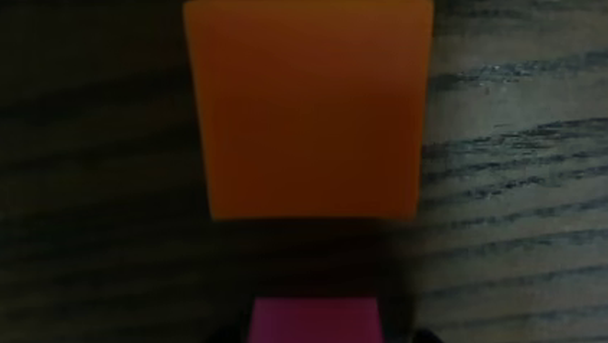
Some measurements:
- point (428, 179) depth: 8cm
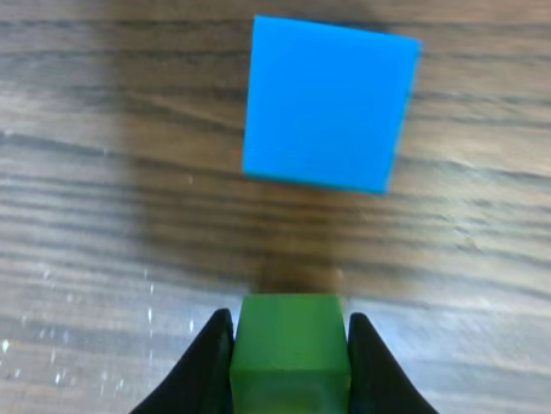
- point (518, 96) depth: 9cm
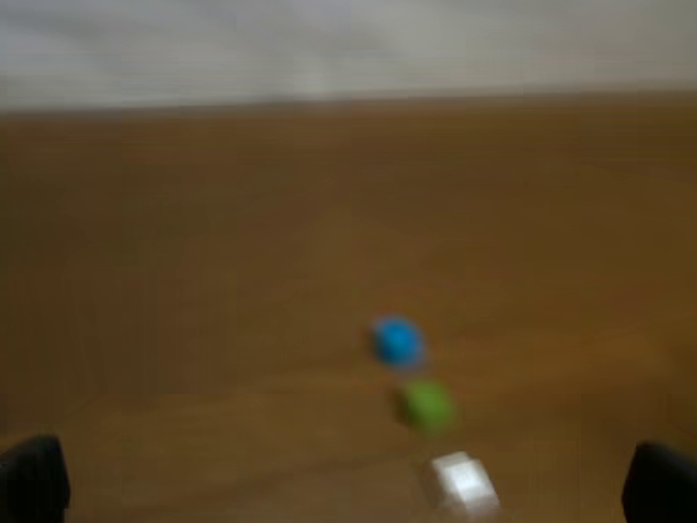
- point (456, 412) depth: 47cm
